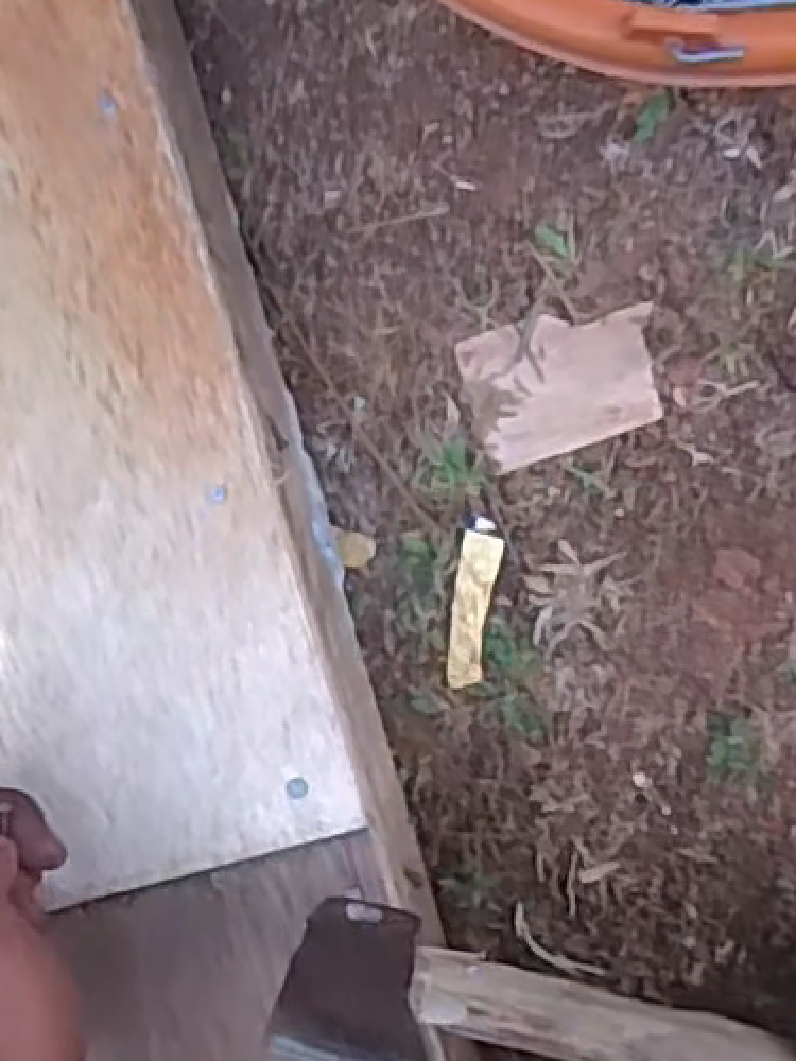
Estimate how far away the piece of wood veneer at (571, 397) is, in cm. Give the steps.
Edges: (457, 369), (653, 305)
Actual size: about 7.5 cm
Size in the image = sqrt((653 - 457)^2 + (369 - 305)^2) = 206 px
Focal length: about 1220 px
Distance = focal length * actual size / size in the image = 1220 * 7.5 / 206 = 44.4 cm
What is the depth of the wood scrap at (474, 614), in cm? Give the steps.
Edges: (487, 520), (458, 690)
Actual size: about 6.4 cm
Size in the image = sqrt((487 - 458)^2 + (690 - 520)^2) = 172 px
Distance = focal length * actual size / size in the image = 1220 * 6.4 / 172 = 45.4 cm
